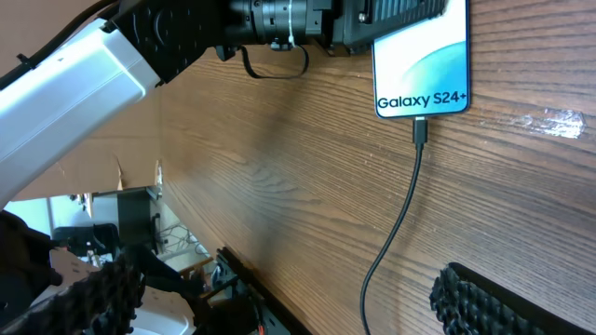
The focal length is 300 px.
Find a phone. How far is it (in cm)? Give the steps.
Pixel: (421, 55)
Edge pixels: (373, 60), (468, 57)
Span in pixels = √((468 - 373)² + (60 - 57)²) = 95 px
Physical span ≈ 8.8 cm
Distance = focal length · physical span / span in pixels = 300 · 8.8 / 95 = 27.8 cm
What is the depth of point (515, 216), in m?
0.23
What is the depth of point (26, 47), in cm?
63.5
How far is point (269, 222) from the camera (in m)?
0.49
